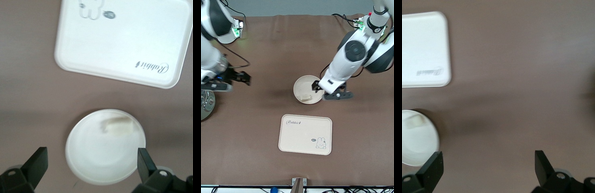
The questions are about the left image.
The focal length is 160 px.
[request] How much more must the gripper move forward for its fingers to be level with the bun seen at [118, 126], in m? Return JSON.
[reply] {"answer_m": 0.232}
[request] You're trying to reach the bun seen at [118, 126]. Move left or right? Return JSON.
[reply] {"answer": "right"}
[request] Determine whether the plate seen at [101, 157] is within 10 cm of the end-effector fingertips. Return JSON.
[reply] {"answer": false}
